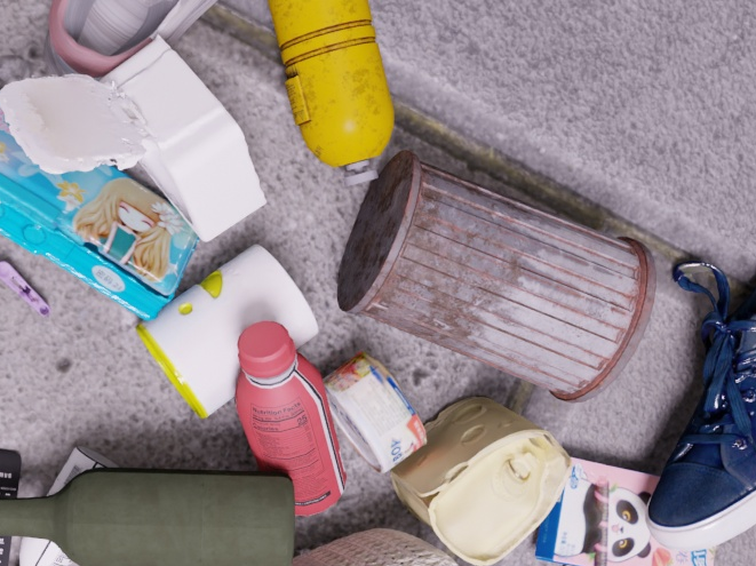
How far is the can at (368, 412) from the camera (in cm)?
78.7
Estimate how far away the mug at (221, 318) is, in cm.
75.5
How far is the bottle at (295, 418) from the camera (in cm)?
73.6
